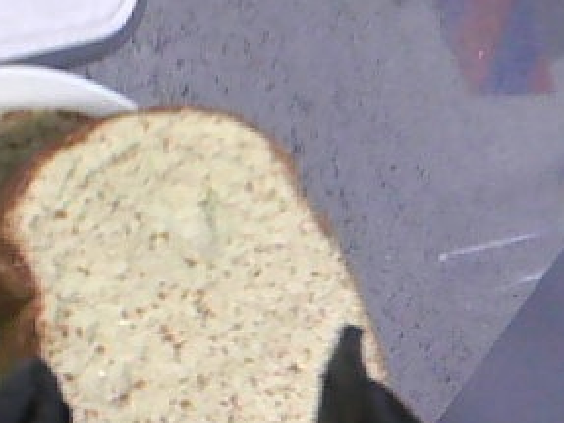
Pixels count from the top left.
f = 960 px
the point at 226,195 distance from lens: 24.7 centimetres.
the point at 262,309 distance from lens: 24.5 centimetres.
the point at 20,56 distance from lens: 26.7 centimetres.
